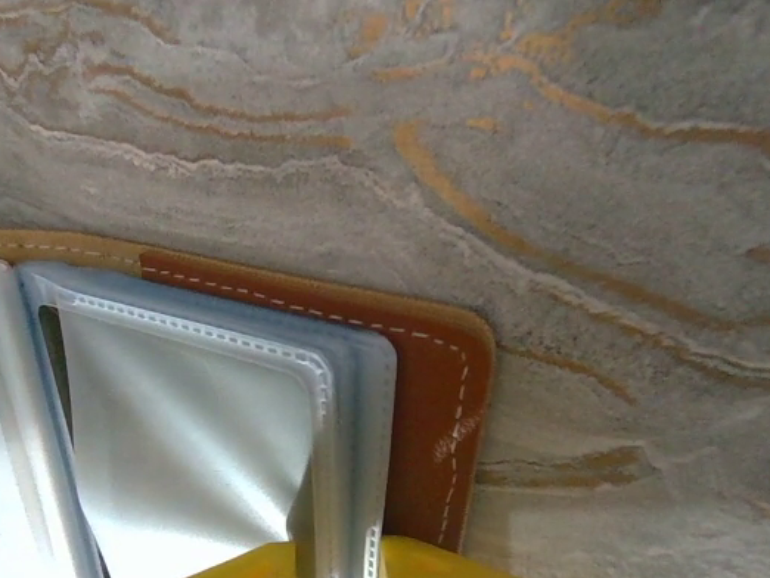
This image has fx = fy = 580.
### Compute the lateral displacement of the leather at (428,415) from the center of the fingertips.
0.012 m to the right

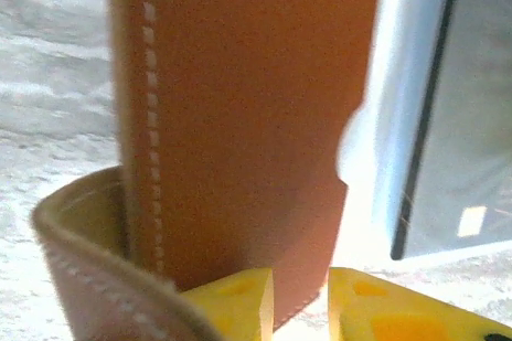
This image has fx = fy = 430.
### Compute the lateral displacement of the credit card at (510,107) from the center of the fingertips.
0.059 m to the right

